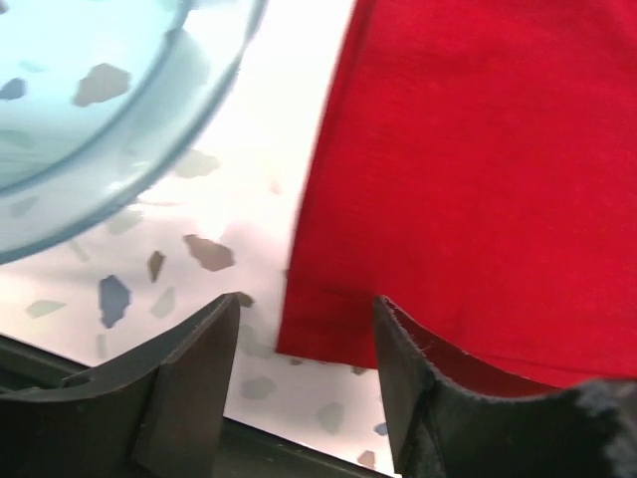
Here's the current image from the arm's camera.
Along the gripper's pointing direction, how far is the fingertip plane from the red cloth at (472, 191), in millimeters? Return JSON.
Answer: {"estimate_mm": 37}
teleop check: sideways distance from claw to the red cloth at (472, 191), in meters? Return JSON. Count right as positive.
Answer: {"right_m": 0.067}
